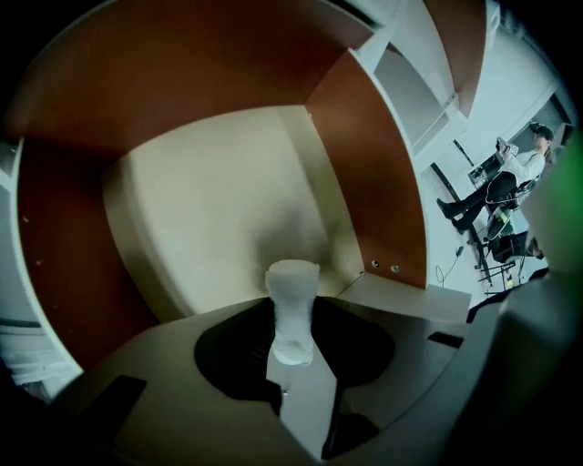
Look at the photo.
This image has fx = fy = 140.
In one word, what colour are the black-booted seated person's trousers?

Black

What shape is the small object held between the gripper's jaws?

It is a short, rounded piece that narrows in the middle and flares at the ends.

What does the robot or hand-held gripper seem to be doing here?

Holding a small object over a bin

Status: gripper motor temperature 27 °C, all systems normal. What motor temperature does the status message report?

27 °C

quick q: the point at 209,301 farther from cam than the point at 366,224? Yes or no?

no

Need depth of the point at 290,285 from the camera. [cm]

9.1 cm

